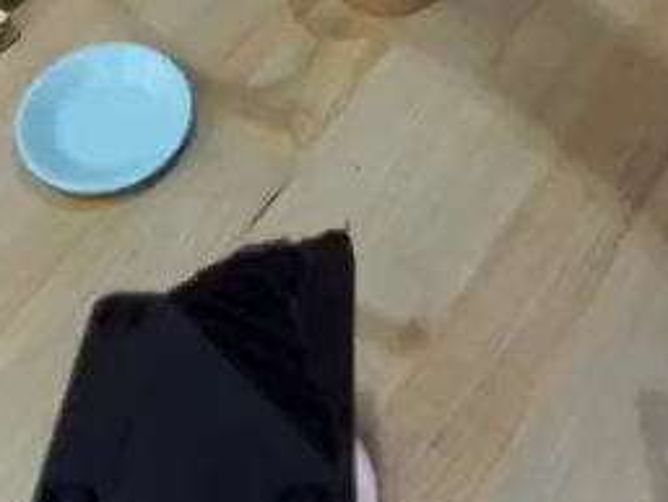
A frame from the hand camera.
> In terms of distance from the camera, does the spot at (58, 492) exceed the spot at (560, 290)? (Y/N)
N
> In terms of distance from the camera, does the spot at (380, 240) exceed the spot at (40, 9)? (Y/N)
N
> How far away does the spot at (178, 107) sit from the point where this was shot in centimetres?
Roughly 42.4 centimeters from the viewpoint.
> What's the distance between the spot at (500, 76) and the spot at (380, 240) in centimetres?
About 10.0 centimeters, straight-line.
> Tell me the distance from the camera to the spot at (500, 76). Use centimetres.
It's 43.0 centimeters away.
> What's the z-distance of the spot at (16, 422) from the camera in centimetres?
37.6 centimeters from the camera.
